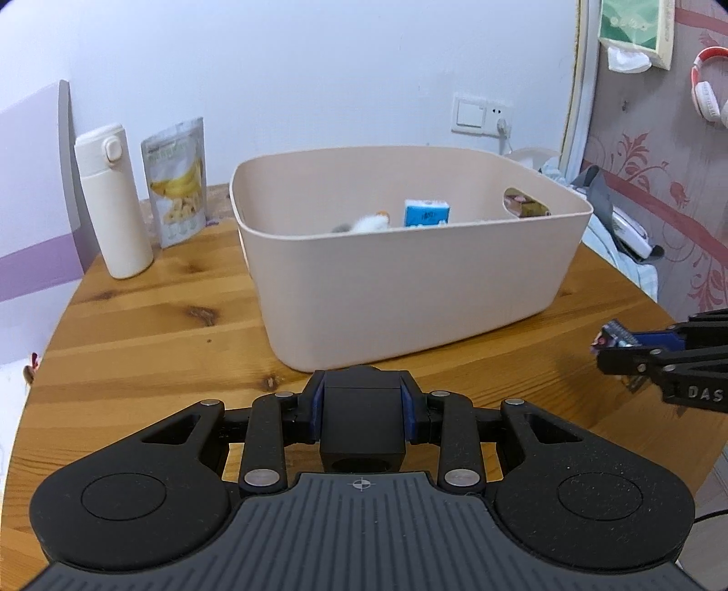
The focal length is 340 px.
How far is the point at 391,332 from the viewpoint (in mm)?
230

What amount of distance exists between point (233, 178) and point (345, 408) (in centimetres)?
21.1

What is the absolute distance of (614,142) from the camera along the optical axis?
2.082 feet

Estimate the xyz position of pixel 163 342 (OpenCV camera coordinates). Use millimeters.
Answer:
(-178, 39, 265)

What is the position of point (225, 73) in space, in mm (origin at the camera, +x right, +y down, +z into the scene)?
(-244, -401, 473)

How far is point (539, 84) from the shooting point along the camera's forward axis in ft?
2.14

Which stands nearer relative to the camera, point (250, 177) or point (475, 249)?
point (475, 249)

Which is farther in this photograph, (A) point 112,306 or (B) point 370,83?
(B) point 370,83

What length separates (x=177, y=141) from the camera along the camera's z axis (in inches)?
13.72

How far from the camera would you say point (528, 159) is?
40.9 cm

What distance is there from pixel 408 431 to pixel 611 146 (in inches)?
37.30

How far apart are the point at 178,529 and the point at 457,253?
190 mm

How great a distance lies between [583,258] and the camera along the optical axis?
41.7 centimetres

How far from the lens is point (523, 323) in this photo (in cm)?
30.0

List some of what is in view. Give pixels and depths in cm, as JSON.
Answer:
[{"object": "plain black block", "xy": [362, 423], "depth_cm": 11.1}, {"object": "blue-and-white carton", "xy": [427, 212], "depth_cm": 34.1}, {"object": "white flask", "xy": [114, 199], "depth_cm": 28.3}, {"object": "banana-chip pouch", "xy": [179, 181], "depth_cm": 37.3}]

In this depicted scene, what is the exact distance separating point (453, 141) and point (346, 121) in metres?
0.26

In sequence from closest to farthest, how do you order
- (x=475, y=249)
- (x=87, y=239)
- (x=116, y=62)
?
(x=475, y=249)
(x=116, y=62)
(x=87, y=239)

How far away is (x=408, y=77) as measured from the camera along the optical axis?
22.82 inches
